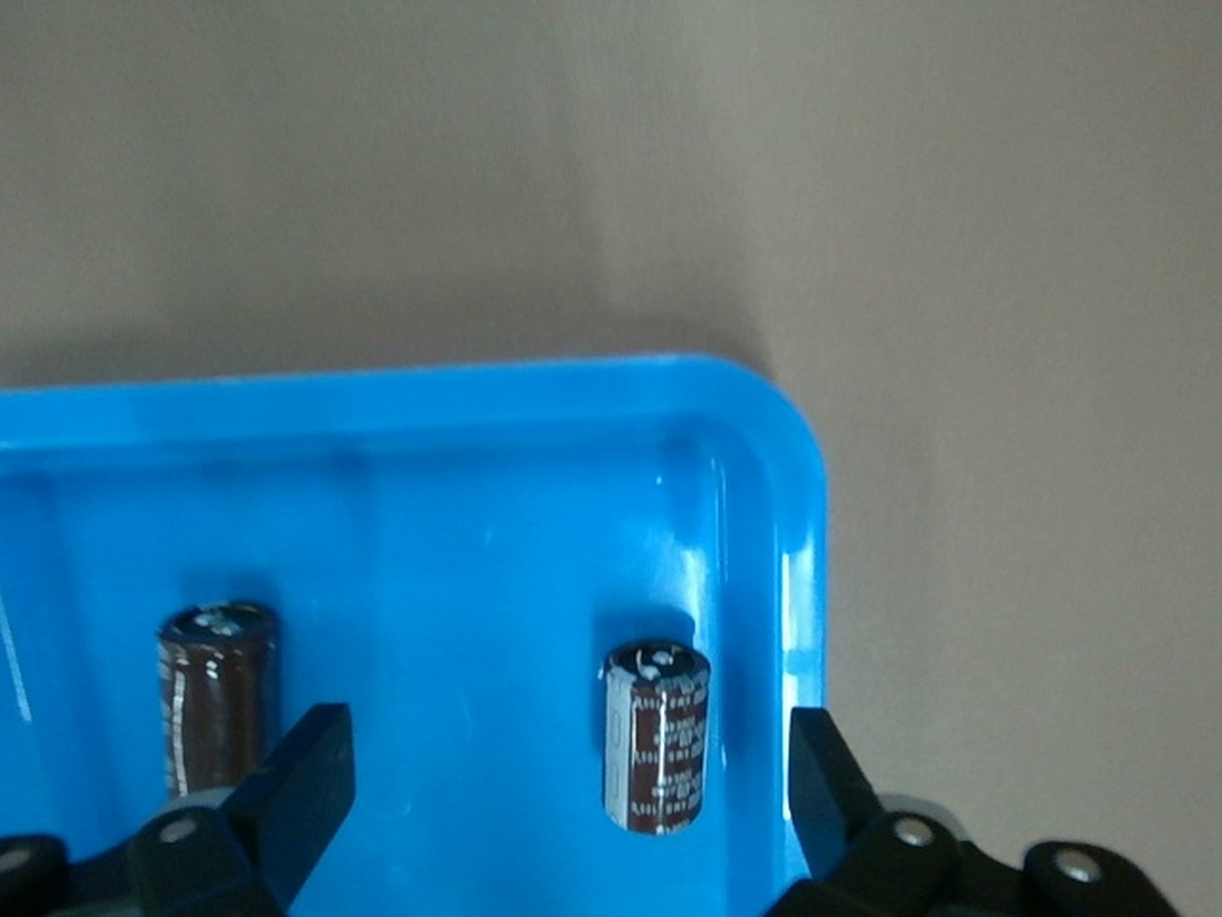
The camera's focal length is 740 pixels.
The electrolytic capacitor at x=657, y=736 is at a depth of 19.5 cm.
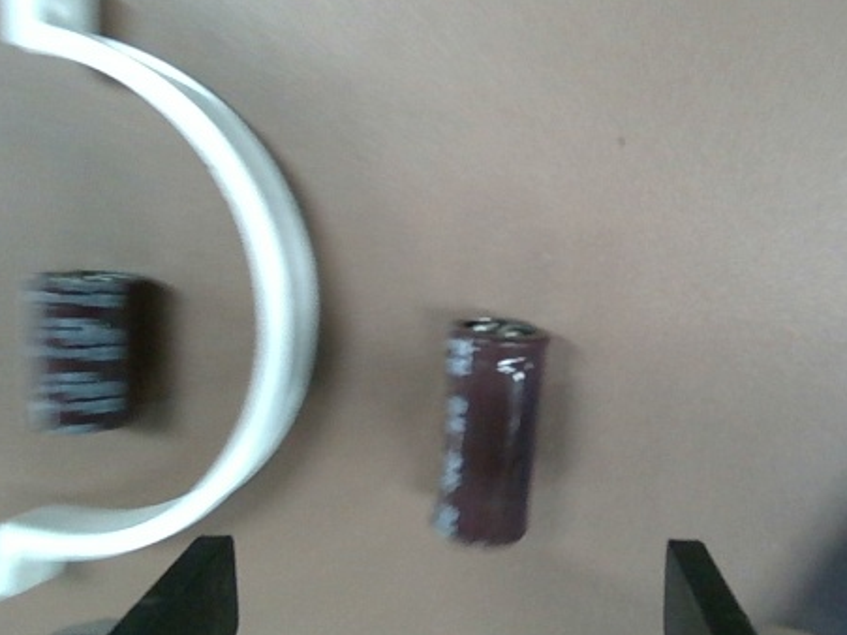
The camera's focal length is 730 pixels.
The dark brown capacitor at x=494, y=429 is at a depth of 20.2 cm.
